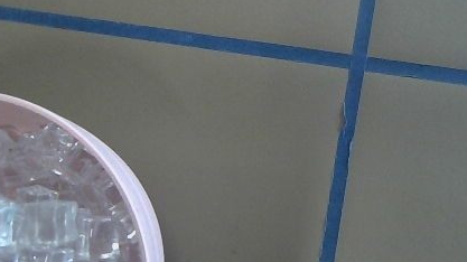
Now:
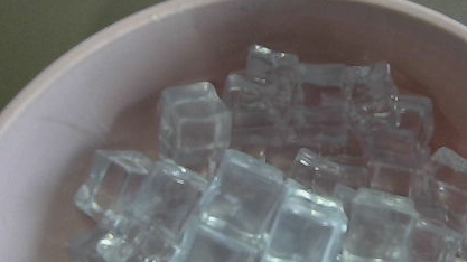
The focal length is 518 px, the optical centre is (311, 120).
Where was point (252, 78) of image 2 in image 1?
out of view
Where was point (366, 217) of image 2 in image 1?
[44, 217]
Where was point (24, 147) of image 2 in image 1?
out of view
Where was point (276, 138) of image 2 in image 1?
[8, 181]
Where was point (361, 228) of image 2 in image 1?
[42, 224]
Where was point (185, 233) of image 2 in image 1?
out of view
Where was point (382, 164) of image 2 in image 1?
[71, 185]
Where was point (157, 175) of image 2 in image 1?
out of view
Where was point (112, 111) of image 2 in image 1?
out of view
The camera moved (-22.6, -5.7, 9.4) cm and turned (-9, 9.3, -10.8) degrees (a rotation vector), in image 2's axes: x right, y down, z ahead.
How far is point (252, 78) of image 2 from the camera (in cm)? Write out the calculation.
In image 1: out of view, so can't triangulate
Estimated depth ≈ 18.5 cm
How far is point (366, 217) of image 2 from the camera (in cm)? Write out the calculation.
In image 1: (44, 217)
Lens distortion: small
With the camera's turn undone = (44, 217) rotated by (9, -9.3, 10.8) degrees = (-77, 76)
Shift in x = -77 − 366 = -443 px
Pixels from centre = -77 − 311 = -388 px
Depth = (focal length × move right − pixels from centre × move ahead) ÷ shift = (518 × (-22.6) − (-388) × 9.4) ÷ (-443) = (-11706.8 − (-3647.2)) ÷ (-443) = -8059.6 ÷ (-443) = 18.2 cm
